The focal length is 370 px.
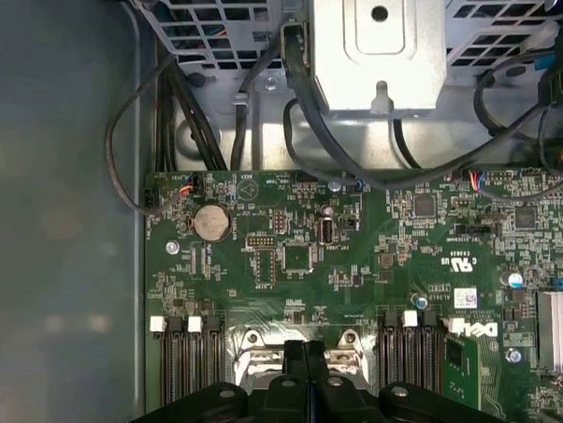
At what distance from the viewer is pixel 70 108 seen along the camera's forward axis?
5.96 inches

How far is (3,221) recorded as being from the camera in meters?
0.116

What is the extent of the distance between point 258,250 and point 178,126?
3.69 inches

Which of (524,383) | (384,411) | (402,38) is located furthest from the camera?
(524,383)

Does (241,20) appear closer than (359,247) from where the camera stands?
Yes

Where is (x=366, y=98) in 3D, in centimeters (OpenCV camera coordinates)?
(3.1, -4.1, 13.5)

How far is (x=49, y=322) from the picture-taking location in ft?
0.444

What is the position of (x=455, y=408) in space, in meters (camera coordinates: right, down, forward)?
(0.047, 0.053, 0.098)

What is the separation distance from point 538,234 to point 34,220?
24.9cm

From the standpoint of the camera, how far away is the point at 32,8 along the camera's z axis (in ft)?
0.427

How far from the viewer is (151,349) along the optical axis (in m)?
0.212

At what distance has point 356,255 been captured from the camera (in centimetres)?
21.3

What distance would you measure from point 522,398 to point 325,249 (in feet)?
0.459

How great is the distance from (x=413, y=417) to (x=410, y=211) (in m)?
0.133

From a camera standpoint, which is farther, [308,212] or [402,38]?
[308,212]

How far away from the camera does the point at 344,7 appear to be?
0.445ft

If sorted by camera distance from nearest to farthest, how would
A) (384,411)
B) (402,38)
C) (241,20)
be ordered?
(384,411), (402,38), (241,20)

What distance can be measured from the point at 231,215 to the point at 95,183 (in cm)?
7.4

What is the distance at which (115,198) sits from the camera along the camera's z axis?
0.617 ft

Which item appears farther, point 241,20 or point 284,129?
point 284,129

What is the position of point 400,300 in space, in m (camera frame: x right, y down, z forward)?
(0.068, 0.051, 0.211)

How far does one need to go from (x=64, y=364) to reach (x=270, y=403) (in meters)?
0.094

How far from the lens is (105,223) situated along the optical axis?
6.99 inches
